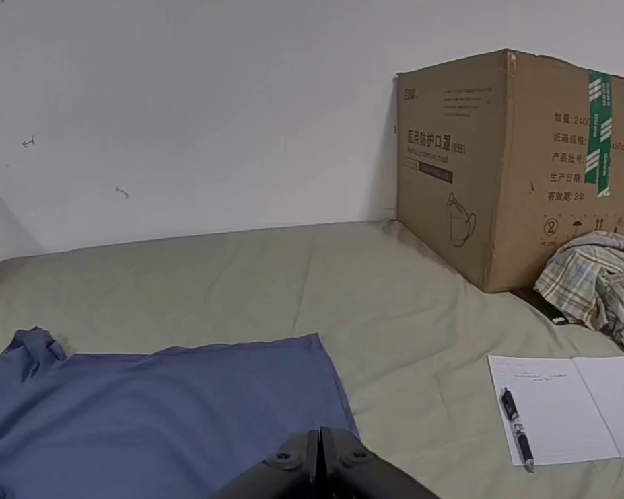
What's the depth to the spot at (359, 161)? Depth: 123.8 centimetres.
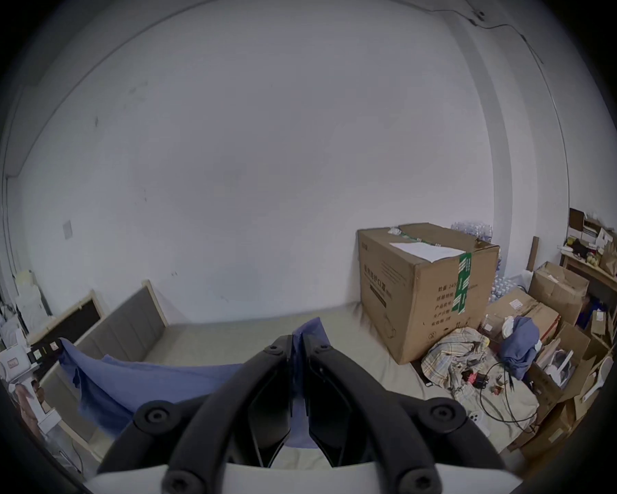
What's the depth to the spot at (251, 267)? Depth: 115.1 centimetres.
